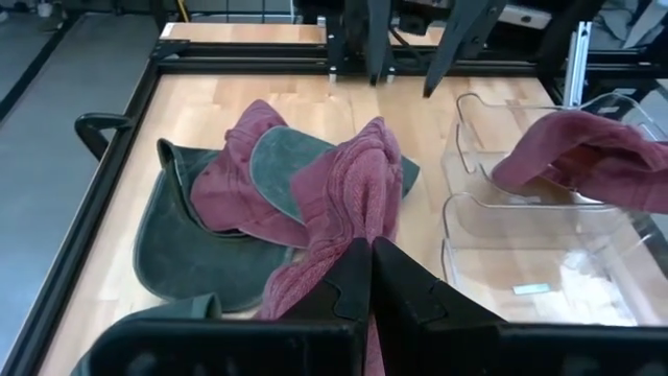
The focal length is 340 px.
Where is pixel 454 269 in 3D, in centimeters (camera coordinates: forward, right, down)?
(41.1, 14.4, 9.6)

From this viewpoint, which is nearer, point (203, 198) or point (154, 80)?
point (203, 198)

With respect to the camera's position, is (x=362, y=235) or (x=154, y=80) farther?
(x=154, y=80)

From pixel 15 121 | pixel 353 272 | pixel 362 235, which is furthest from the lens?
pixel 15 121

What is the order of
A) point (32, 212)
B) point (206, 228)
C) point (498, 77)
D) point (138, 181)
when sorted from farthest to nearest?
point (32, 212) → point (498, 77) → point (138, 181) → point (206, 228)

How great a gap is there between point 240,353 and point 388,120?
1.819 ft

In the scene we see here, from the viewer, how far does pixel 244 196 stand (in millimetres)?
383

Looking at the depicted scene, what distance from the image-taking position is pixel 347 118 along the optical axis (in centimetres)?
56.1

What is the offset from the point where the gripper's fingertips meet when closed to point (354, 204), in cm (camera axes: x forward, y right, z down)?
(0.6, -0.4, -1.5)

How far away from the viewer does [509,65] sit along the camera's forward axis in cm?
64.6

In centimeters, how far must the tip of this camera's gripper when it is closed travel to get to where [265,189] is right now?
28.8

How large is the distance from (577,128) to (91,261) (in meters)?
0.55

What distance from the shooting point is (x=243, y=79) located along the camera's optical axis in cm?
60.5

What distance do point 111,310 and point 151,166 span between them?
203 millimetres

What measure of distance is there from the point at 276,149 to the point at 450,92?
376mm

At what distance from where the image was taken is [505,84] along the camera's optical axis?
63.8cm

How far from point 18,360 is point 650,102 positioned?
3.463 feet

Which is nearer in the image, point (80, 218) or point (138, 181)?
point (80, 218)

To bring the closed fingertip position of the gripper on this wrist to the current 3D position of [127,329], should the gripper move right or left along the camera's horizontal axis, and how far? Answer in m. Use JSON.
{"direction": "left", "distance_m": 0.032}

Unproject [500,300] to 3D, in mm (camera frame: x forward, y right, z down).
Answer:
(394, 192, 128)

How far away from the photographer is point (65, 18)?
219.9cm

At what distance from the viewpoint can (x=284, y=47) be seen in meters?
0.64

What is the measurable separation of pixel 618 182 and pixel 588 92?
0.42 meters

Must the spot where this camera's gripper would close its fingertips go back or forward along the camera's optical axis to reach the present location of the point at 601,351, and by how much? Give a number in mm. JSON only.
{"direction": "back", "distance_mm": 74}

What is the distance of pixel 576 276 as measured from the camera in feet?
1.37

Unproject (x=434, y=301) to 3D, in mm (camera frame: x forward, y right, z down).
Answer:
(64, 19, 21)

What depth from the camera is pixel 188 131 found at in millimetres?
524
